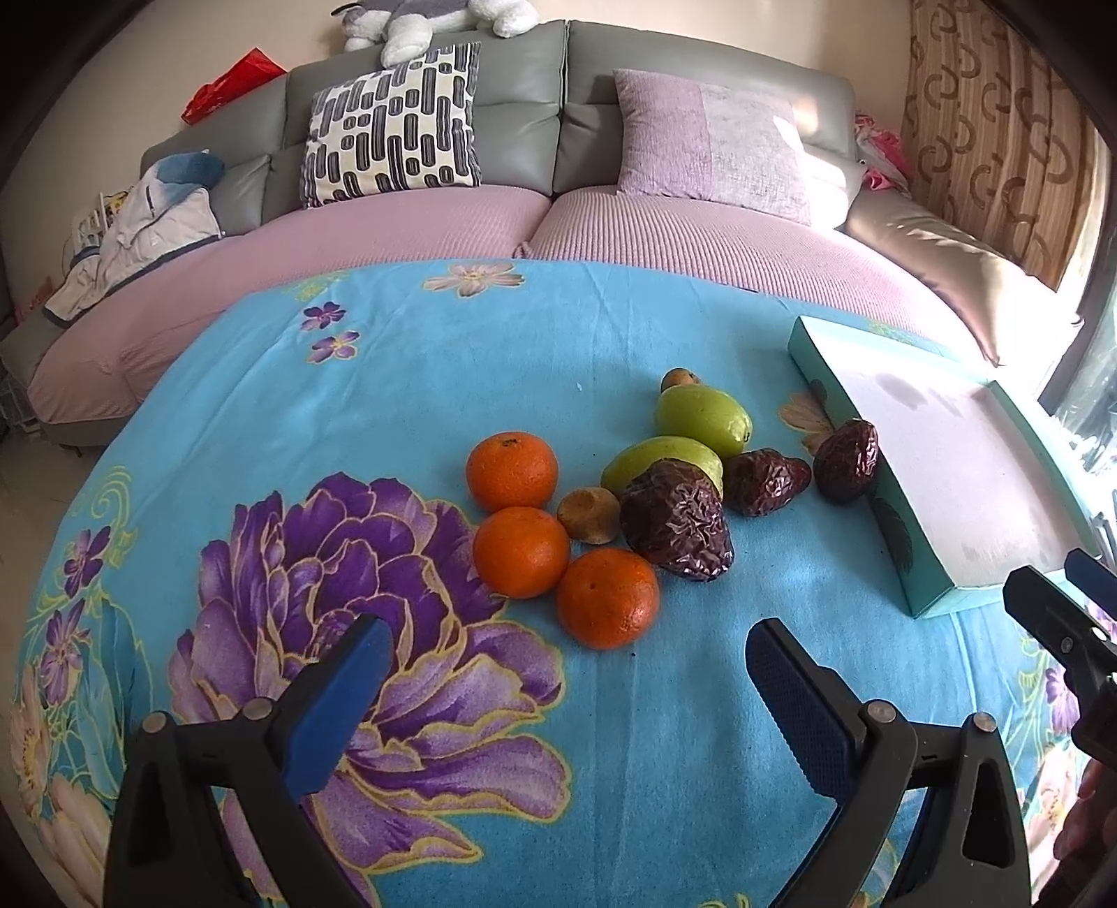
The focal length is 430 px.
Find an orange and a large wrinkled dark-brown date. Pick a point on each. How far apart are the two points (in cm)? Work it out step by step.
Orange: pixel (611, 591), depth ≈ 13.8 cm
Large wrinkled dark-brown date: pixel (672, 515), depth ≈ 13.9 cm
Offset across the image ≈ 3.2 cm
Depth offset = 13.9 − 13.8 = 0.1 cm
Total distance = √(offset across the image² + depth offset²) = √(3.2² + 0.1²) = 3.2 cm
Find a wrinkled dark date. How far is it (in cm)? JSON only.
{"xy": [847, 455], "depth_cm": 18.0}
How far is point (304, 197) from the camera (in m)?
0.60
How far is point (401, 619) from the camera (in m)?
0.15
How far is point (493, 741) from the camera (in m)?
0.12
